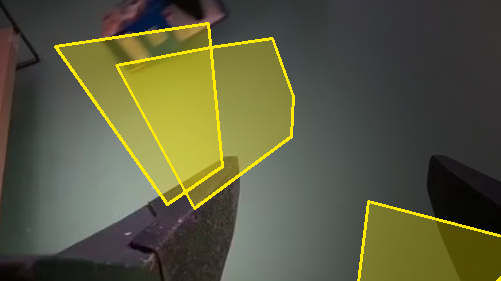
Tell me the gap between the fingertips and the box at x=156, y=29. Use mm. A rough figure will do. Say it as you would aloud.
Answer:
Three hundred thirty-seven millimetres
